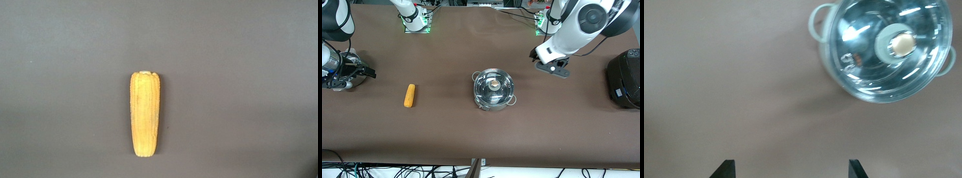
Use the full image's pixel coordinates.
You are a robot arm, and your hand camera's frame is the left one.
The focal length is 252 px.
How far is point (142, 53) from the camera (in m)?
0.452
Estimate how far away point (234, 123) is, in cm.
48.3
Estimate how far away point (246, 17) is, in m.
0.438
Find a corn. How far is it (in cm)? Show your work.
Pixel: (145, 113)
Edges: (145, 70), (145, 156)
Size in pixels = 156 - 70 = 86 px
True size ≈ 15.5 cm
Distance = focal length · true size / size in pixels = 252 · 15.5 / 86 = 45.4 cm
